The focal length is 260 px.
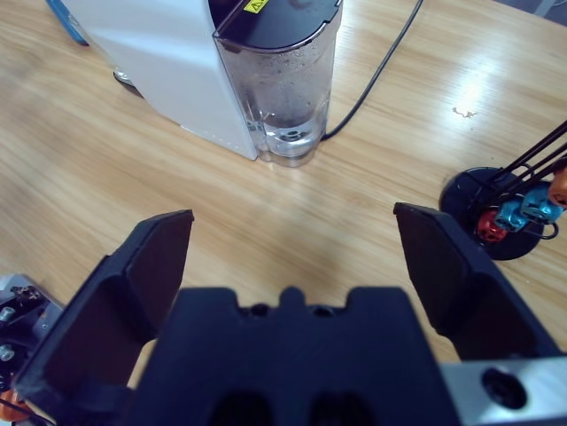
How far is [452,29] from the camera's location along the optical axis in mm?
386

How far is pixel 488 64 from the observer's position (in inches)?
14.30

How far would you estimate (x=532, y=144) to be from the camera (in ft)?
1.059

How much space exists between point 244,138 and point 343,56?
0.216 metres

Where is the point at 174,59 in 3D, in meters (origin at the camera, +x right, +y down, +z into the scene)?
(-0.102, -0.145, 0.230)

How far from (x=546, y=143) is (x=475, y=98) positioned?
16.8 cm

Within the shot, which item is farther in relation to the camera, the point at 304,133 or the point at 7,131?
the point at 7,131

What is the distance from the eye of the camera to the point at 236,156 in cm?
35.2

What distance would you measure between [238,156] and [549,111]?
41.5cm

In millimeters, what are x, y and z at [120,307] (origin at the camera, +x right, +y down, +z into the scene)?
(-49, 24, 76)

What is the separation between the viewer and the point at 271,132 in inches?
10.93

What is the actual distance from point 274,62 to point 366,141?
0.623 feet

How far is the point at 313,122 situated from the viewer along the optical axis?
10.91 inches

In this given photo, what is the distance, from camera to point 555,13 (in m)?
1.353

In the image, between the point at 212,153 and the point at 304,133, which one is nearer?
the point at 304,133

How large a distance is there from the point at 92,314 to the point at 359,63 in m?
0.434

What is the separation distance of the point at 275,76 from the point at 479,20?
1.326 ft

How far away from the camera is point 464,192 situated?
0.300 meters

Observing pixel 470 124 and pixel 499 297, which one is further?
pixel 470 124

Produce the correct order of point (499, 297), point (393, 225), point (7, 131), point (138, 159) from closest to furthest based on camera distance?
point (499, 297)
point (393, 225)
point (138, 159)
point (7, 131)

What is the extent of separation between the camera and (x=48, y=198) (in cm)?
35.7

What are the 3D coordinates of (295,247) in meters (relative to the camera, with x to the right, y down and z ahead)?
(0.006, 0.026, 0.308)

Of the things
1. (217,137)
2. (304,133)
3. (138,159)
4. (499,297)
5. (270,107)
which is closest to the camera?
(499,297)
